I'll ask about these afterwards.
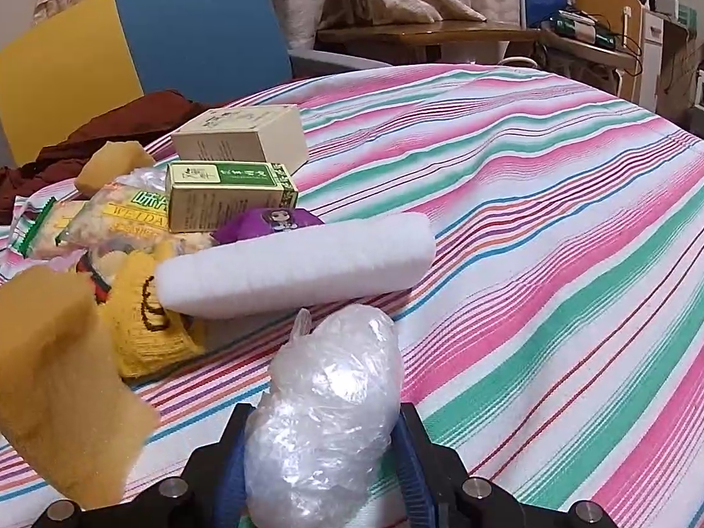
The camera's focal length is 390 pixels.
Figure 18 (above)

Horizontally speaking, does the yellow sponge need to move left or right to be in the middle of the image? right
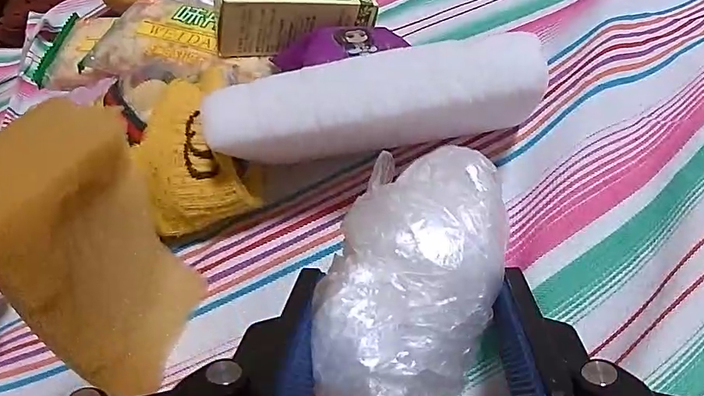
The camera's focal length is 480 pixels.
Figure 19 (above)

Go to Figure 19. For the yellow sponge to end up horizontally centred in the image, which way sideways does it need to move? right
